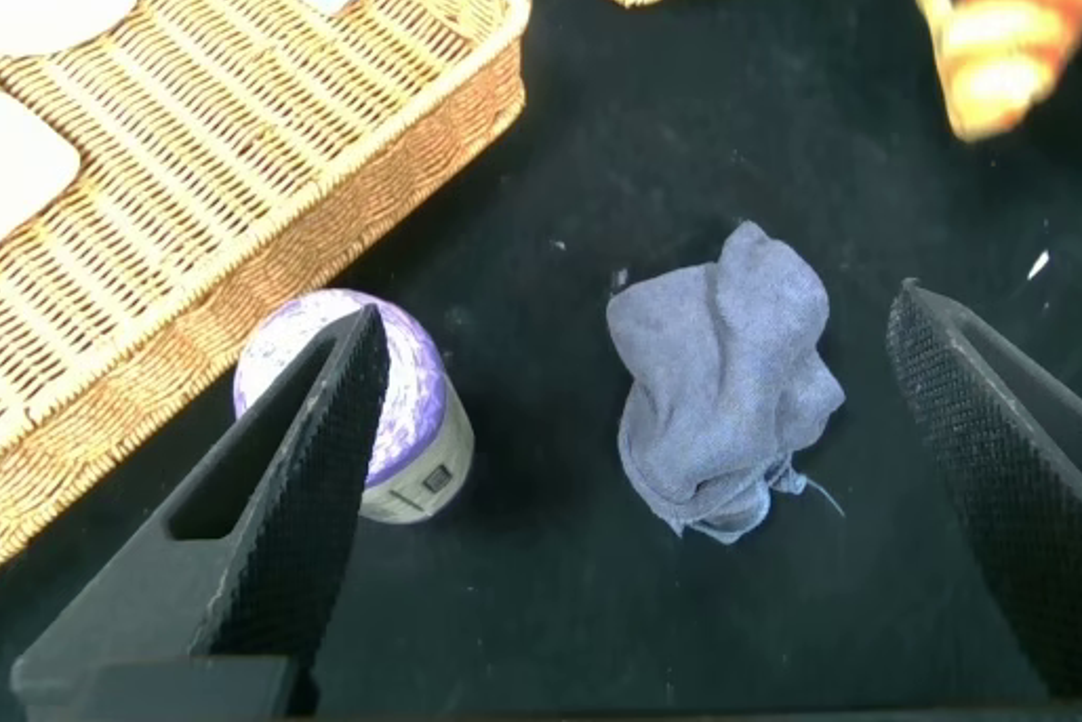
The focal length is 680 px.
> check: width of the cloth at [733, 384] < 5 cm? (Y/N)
N.
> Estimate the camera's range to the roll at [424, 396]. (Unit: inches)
Around 8.0 in.
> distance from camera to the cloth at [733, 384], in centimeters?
Around 26.5 cm.
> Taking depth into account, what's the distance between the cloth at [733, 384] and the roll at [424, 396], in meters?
Around 0.123 m.
